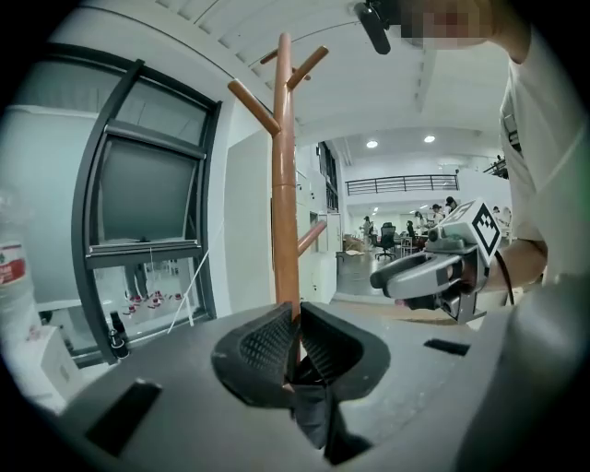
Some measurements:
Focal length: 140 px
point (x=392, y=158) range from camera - 558.0 cm.
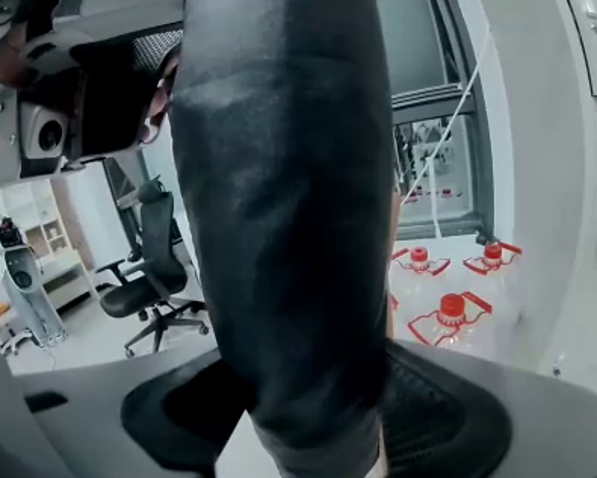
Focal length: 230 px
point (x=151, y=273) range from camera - 125.4 cm.
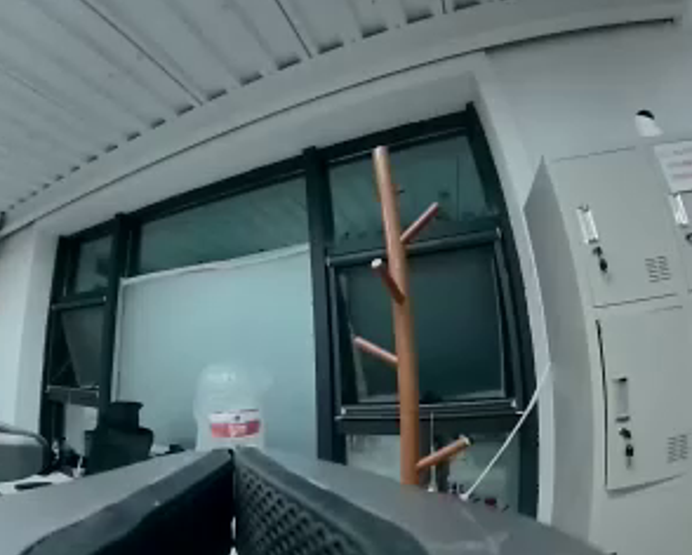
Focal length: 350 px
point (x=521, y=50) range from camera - 159.6 cm.
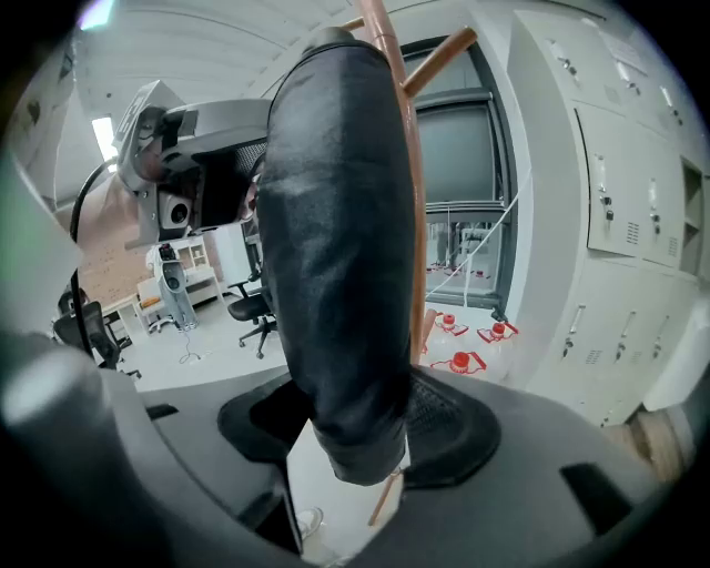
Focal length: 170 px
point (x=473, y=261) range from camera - 150.7 cm.
